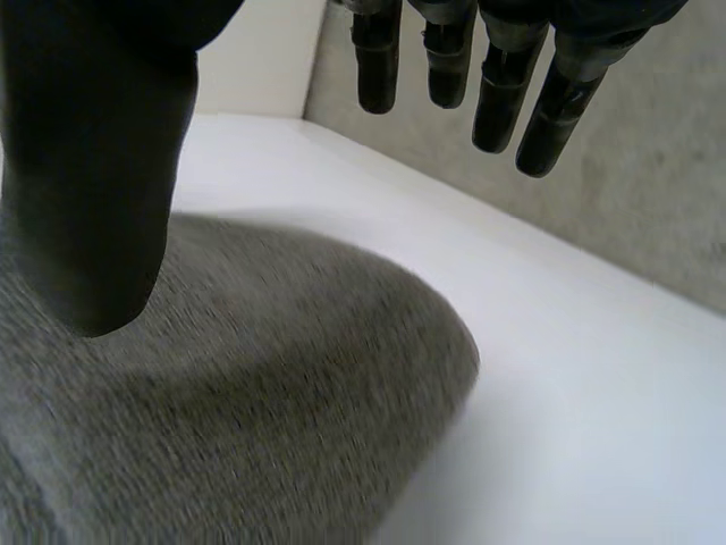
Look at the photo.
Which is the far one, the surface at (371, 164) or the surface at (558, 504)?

The surface at (371, 164) sits farther back.

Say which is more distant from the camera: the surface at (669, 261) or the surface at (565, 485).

The more distant is the surface at (669, 261).

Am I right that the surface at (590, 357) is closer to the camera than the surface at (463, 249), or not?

Yes

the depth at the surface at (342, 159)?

Somewhere near 74.1 centimeters.

